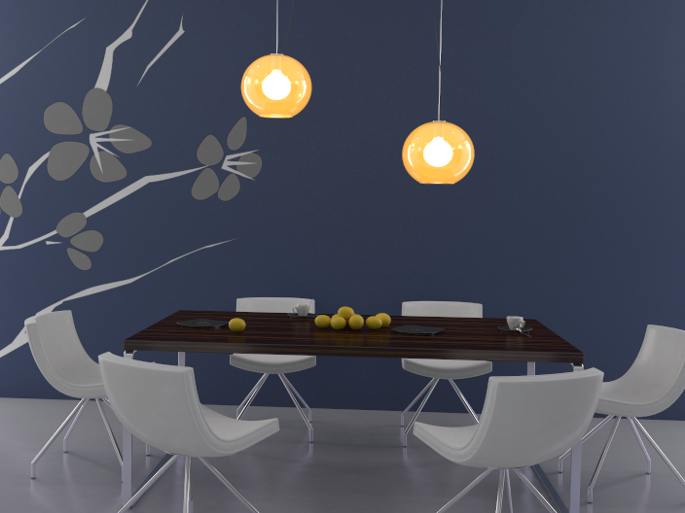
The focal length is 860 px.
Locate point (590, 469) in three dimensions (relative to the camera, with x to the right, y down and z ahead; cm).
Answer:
(134, 115, 474)

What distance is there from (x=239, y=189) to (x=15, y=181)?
160 centimetres

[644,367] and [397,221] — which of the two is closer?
[644,367]

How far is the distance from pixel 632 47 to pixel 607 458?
268 centimetres

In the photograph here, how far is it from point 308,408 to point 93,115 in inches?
98.5

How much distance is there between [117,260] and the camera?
19.6ft

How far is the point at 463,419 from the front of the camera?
5786 millimetres

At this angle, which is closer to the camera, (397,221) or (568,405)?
(568,405)

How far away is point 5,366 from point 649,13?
16.5 feet

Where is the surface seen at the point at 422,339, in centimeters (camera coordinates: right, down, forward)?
(38, 39, 409)

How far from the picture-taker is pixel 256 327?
4354mm

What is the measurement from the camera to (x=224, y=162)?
591 cm

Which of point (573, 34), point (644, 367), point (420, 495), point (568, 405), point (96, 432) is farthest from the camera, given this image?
point (573, 34)

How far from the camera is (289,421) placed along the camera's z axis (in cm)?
561

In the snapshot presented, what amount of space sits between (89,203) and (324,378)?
2.04m

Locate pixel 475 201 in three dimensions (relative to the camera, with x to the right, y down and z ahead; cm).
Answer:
(89, -37, 586)

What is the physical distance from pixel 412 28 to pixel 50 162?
105 inches

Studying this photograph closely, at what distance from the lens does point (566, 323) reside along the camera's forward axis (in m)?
5.89

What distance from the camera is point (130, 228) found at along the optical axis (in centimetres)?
595

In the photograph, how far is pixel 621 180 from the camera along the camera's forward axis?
5.82m

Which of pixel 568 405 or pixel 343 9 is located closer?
pixel 568 405

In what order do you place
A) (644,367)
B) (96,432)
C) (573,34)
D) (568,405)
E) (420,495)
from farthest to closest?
(573,34)
(96,432)
(644,367)
(420,495)
(568,405)

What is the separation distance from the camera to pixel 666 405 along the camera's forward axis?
13.7ft
